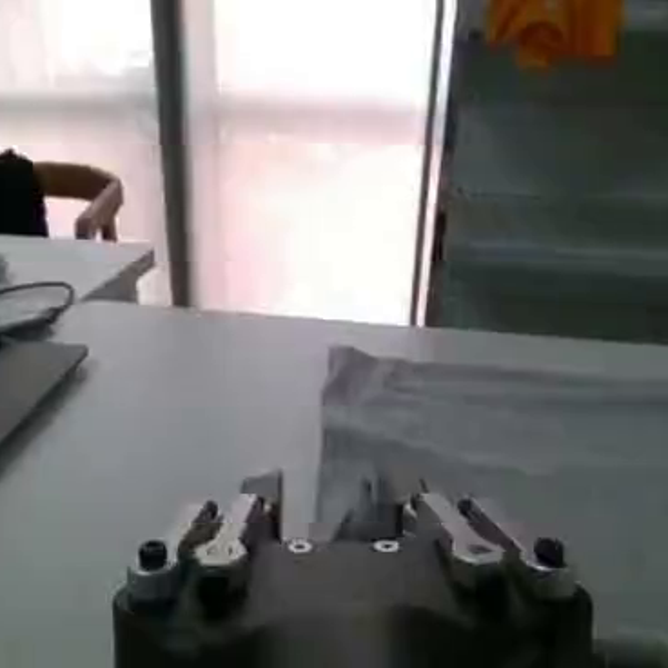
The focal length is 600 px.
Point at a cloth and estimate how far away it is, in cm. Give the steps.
Pixel: (578, 39)
Endpoints: (485, 34), (618, 34)
Apparent size = 618 - 485 = 133 px
Actual size ≈ 18.3 cm
Distance = focal length × actual size / apparent size = 600 × 18.3 / 133 = 82.6 cm
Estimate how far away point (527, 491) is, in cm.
31.7
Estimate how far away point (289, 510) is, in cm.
30.1
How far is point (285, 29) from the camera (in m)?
1.474
